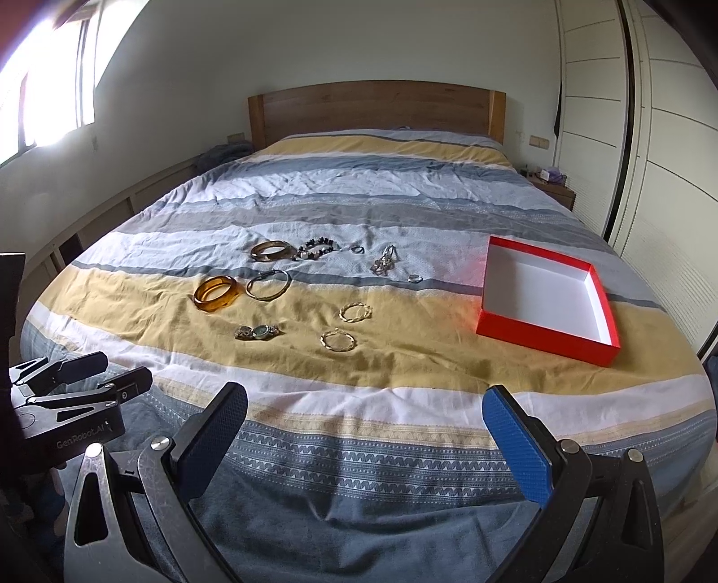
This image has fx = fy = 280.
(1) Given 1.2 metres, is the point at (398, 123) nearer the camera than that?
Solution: no
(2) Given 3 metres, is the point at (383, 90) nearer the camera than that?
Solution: yes
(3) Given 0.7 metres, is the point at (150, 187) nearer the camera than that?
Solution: no
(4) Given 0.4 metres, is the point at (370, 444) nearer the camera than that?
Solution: yes
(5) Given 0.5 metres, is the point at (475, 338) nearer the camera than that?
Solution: yes
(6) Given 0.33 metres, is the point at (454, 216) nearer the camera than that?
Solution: no
